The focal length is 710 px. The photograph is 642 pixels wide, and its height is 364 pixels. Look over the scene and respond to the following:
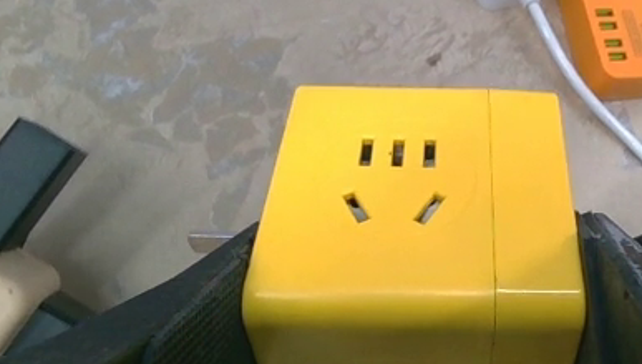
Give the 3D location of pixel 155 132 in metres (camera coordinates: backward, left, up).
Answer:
(-0.400, 0.084, 0.027)

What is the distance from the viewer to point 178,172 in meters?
0.394

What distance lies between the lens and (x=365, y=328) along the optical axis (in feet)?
0.404

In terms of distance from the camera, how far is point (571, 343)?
0.120 meters

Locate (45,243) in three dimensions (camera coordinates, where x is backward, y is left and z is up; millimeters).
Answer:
(-378, 127, -28)

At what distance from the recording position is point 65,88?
0.404 metres

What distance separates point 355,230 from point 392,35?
1.046 feet

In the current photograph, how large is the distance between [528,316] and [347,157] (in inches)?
1.85

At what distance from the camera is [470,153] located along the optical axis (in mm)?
139

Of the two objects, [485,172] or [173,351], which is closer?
[173,351]

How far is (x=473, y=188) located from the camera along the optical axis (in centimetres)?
13.4

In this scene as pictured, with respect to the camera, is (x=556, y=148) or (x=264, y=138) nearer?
(x=556, y=148)

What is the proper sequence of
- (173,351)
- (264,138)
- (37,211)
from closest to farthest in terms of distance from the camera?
1. (173,351)
2. (37,211)
3. (264,138)

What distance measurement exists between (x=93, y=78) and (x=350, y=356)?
0.316m

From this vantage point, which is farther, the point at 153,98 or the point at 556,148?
the point at 153,98

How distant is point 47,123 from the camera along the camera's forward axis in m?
0.397

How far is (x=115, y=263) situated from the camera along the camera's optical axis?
1.235 ft

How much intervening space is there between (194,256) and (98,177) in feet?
0.209

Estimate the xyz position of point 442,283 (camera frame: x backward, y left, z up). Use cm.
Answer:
(-12.1, -2.1, -1.7)

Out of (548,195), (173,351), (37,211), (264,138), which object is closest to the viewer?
(173,351)

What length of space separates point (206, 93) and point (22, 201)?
12.5 centimetres

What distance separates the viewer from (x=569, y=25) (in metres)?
0.433
